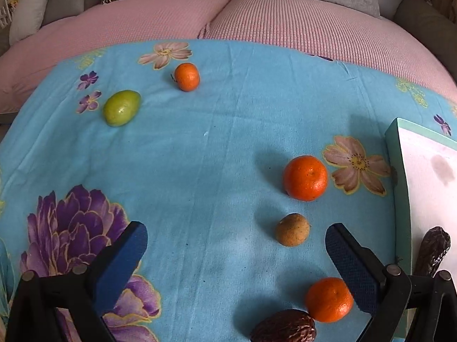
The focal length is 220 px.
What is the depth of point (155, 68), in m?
0.28
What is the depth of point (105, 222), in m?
0.16
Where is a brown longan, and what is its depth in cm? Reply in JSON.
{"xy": [292, 229], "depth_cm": 14.7}
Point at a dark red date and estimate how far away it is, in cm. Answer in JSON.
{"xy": [283, 330], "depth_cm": 10.6}
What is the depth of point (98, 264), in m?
0.07
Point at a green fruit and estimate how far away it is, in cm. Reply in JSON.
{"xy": [121, 108], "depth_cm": 21.4}
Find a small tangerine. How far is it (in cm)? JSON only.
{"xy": [187, 77], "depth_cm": 23.8}
